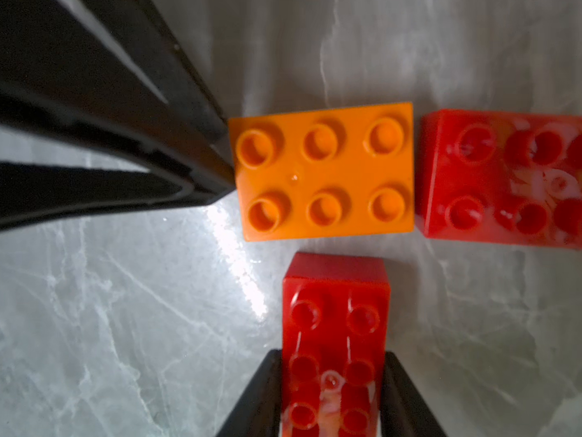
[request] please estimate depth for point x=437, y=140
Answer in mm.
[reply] Point x=437, y=140 lies at roughly 66 mm from the camera.
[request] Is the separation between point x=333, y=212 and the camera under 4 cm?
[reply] Nope
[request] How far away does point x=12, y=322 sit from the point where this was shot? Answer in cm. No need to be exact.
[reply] The camera sees point x=12, y=322 at a depth of 13 cm.
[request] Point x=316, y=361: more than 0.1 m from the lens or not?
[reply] Nope
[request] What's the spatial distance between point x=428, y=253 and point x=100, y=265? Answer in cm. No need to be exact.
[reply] The estimated distance from point x=100, y=265 to point x=428, y=253 is 12 cm.
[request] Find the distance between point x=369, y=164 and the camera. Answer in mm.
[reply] Seen from the camera, point x=369, y=164 lies at a depth of 69 mm.
